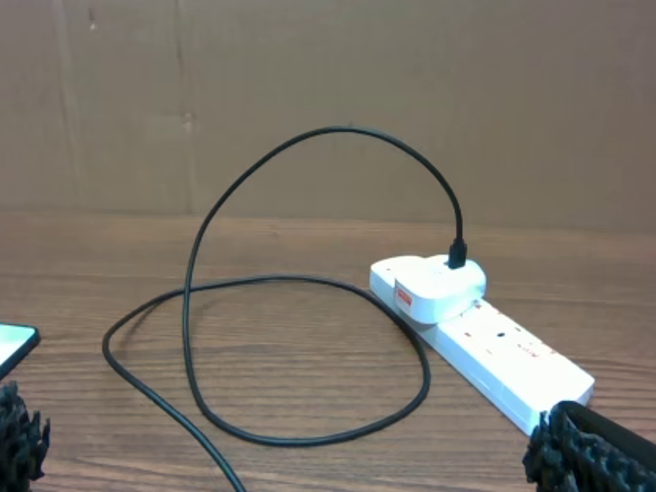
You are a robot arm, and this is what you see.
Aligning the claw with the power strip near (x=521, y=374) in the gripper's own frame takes 15 cm to the right and 15 cm down.
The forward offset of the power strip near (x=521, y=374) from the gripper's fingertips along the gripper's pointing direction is 20 cm.
